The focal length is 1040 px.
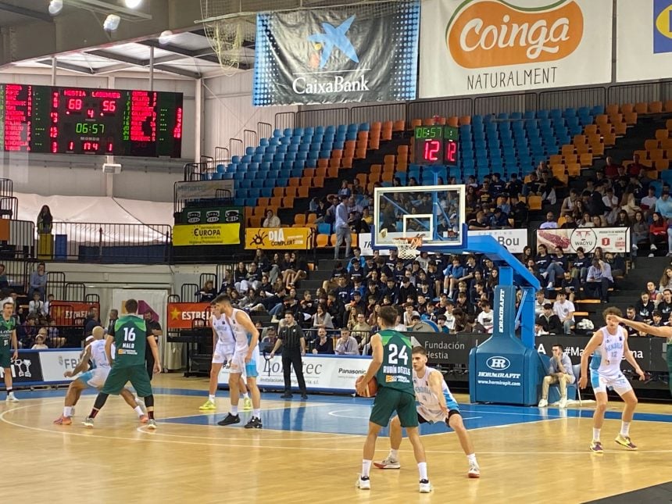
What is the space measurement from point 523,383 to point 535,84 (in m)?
5.66

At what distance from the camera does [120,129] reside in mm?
28781

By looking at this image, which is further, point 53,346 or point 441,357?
point 53,346

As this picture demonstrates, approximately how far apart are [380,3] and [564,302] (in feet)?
24.3

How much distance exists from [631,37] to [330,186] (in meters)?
15.9

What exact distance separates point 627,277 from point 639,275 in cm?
27

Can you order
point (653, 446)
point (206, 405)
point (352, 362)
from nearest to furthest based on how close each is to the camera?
point (653, 446), point (206, 405), point (352, 362)

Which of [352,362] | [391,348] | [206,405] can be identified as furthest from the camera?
[352,362]

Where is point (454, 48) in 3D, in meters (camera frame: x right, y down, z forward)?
(2.36, -4.06, 20.69)

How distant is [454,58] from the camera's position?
20.7m

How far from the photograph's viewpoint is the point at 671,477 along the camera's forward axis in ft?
35.7

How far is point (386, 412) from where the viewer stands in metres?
10.1

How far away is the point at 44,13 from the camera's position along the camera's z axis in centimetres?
2688

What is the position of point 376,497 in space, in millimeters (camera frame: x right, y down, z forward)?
(367, 2238, 9453)

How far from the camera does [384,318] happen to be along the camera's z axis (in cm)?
1012

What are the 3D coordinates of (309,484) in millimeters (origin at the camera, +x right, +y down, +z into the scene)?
(-264, 2282, 10156)

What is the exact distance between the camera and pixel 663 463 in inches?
466

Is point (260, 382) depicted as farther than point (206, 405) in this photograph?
Yes

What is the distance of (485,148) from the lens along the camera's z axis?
3156 centimetres

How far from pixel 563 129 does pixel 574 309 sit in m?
9.54

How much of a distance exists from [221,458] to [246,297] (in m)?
15.8

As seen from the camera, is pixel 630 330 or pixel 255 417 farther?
pixel 630 330

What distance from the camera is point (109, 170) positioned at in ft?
117
